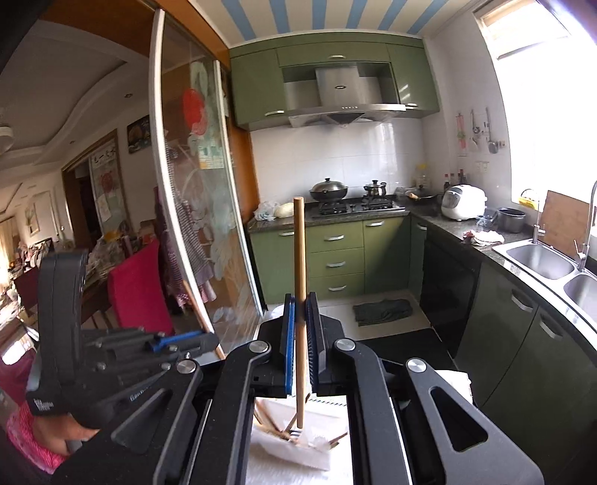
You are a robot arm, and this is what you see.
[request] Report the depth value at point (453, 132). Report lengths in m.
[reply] 1.43 m
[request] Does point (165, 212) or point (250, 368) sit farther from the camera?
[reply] point (165, 212)
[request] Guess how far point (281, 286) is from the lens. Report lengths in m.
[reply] 1.93 m
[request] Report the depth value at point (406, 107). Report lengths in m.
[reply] 1.45 m
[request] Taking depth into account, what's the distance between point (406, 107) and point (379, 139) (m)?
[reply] 0.52 m
